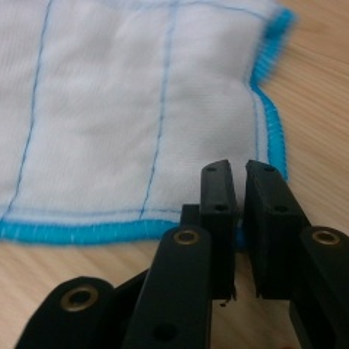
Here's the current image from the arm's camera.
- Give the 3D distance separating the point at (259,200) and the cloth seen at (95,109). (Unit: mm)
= 71
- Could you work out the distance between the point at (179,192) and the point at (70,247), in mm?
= 44
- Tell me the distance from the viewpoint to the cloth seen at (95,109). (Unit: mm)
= 118
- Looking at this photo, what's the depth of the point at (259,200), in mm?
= 78
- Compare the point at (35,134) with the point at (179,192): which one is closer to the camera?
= point at (179,192)
